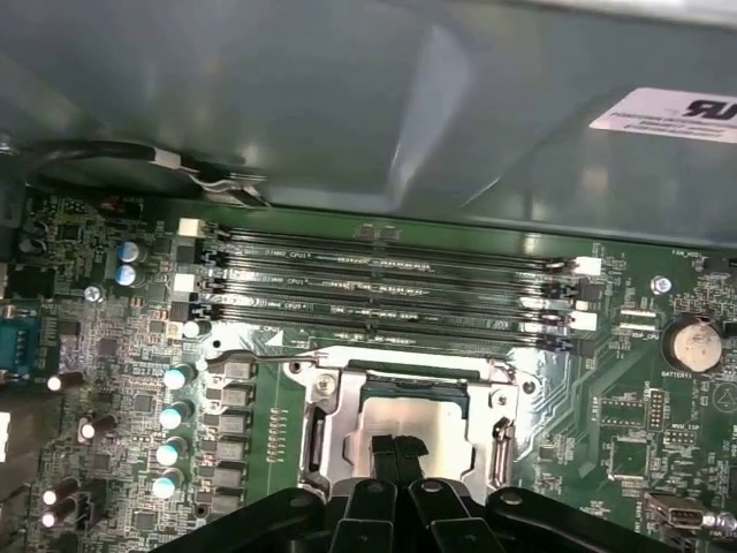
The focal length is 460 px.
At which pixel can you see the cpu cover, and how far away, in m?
(334,417), 0.175 m

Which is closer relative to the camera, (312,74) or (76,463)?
(312,74)

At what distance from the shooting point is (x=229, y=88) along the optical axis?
9.2 centimetres

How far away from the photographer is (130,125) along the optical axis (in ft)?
0.384

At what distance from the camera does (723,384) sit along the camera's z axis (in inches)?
7.40

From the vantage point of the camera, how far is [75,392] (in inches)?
7.04

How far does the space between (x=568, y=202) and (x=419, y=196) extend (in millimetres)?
47

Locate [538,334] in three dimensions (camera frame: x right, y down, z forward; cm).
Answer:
(6.9, 2.1, 18.3)

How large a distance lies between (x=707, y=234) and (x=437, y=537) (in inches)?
6.16

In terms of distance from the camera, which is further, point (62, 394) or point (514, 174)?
point (62, 394)

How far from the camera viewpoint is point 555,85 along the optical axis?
0.071 meters

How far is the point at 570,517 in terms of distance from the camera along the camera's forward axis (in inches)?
3.92

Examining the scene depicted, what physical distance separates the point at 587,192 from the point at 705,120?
0.053m

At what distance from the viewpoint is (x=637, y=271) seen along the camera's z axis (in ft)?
0.616

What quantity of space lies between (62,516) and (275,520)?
122 mm

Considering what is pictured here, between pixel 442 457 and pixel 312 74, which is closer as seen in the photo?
pixel 312 74

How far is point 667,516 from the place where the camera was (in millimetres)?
176

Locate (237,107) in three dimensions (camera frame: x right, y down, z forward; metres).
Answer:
(-0.028, -0.039, 0.101)
